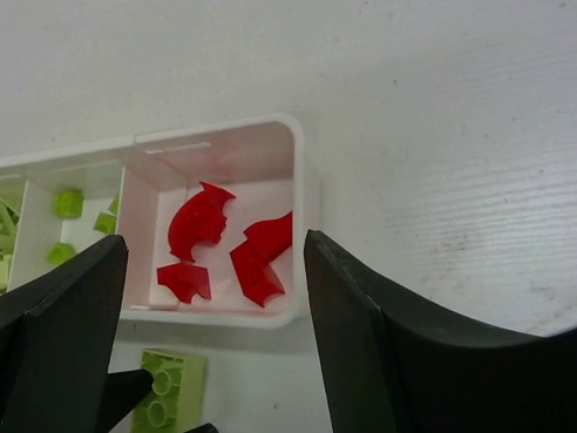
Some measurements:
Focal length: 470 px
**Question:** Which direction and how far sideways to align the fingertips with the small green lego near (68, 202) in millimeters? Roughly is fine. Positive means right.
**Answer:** -110

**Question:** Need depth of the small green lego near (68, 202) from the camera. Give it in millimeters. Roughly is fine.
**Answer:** 331

